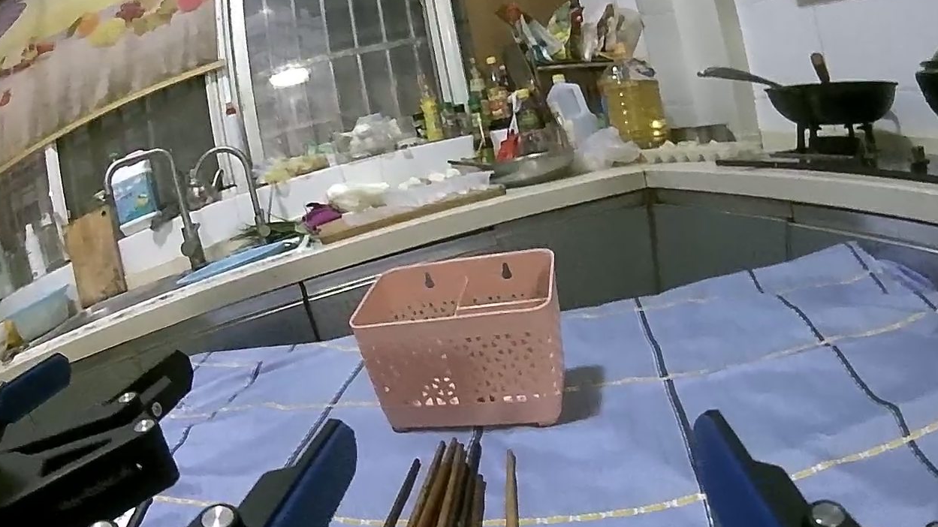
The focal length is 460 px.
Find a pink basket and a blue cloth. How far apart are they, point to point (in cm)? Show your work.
Pink basket: pixel (460, 347), depth ≈ 34.7 cm
Blue cloth: pixel (782, 373), depth ≈ 35.4 cm
Gap across the image ≈ 27.4 cm
Depth gap = 35.4 − 34.7 = 0.7 cm
Straight-line distance = √(gap across the image² + depth gap²) = √(27.4² + 0.7²) = 27.4 cm
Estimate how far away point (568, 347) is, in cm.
48.9
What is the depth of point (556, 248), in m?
0.941
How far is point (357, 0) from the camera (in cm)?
131.7
